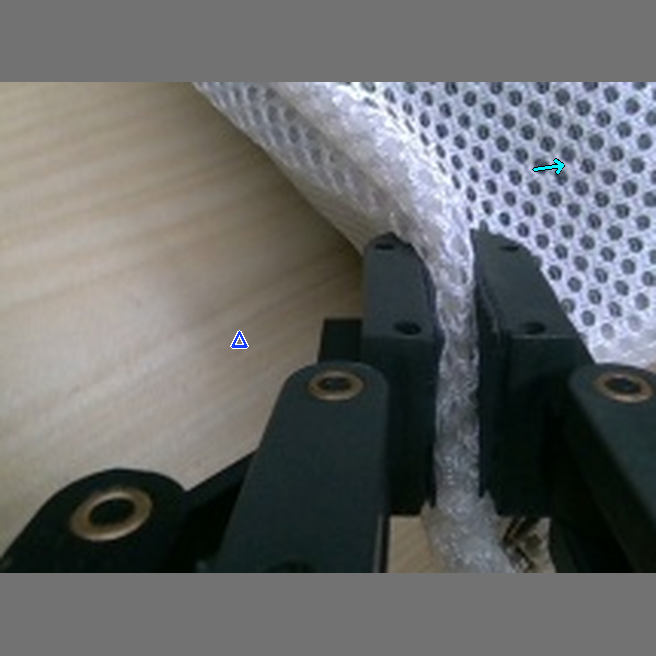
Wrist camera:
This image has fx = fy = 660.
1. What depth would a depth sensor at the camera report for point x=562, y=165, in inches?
approximately 5.0in
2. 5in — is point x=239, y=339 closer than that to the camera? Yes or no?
no
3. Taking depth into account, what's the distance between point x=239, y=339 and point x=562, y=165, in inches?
approximately 3.6in
